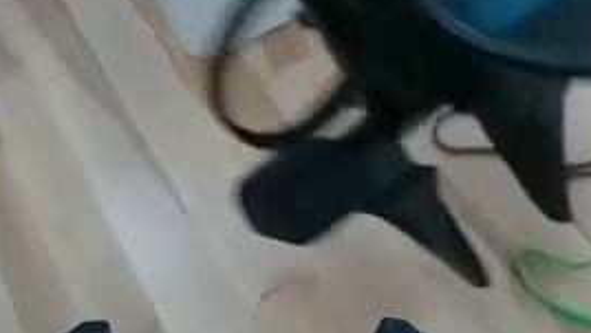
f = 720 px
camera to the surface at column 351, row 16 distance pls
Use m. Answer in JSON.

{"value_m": 0.294}

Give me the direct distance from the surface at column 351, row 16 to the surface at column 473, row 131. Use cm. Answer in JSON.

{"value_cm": 18.3}

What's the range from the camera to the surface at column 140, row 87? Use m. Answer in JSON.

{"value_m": 0.511}

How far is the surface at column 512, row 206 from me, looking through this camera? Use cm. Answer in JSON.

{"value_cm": 42.0}

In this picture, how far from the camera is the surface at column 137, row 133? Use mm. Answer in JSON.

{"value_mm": 487}

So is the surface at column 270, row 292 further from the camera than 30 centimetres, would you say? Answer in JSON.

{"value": true}

